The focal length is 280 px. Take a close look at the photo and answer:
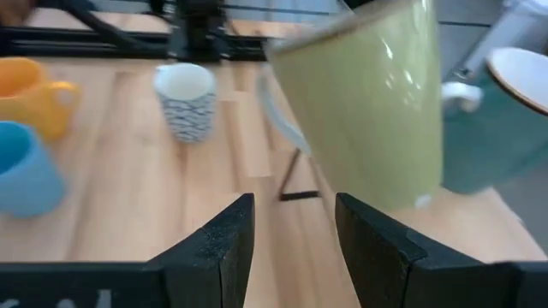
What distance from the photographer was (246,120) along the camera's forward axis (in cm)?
51.3

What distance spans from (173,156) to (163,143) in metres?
0.03

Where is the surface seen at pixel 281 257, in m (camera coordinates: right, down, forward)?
(0.014, 0.137, 0.370)

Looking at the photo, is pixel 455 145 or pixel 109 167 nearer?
pixel 455 145

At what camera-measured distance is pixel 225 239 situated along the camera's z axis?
6.8 centimetres

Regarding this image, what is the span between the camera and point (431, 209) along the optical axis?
28.0 cm

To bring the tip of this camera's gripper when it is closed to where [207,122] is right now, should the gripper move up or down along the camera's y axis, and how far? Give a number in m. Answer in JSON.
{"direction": "up", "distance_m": 0.070}

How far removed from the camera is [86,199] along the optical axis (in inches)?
14.84

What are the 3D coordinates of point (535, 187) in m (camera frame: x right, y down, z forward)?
(1.500, 0.182, 1.555)

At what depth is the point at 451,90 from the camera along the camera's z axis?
0.23m

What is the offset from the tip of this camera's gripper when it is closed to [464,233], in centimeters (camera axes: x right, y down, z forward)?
(17.9, 5.7, 15.9)

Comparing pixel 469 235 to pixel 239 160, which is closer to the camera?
pixel 469 235

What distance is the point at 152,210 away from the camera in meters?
0.38

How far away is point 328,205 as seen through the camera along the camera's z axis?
43.0cm

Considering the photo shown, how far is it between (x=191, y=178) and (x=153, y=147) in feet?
0.28

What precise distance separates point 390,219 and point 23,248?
424mm

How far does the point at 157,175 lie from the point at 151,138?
7.7cm

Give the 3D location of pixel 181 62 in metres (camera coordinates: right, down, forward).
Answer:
(-0.186, -0.194, 0.578)

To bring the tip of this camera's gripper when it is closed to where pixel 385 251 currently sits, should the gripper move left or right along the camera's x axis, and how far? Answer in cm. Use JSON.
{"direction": "right", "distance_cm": 1.8}

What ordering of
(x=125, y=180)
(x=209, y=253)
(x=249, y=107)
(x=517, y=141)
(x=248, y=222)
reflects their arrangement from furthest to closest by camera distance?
(x=249, y=107), (x=125, y=180), (x=517, y=141), (x=248, y=222), (x=209, y=253)

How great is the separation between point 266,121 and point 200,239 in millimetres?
459

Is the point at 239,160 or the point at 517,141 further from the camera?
the point at 239,160

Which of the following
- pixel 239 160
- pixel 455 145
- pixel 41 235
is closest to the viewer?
pixel 455 145

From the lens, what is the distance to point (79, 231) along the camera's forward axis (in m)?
0.35

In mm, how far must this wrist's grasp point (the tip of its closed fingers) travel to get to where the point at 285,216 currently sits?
306

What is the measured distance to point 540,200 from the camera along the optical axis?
1497 mm

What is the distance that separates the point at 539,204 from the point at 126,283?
6.798 feet
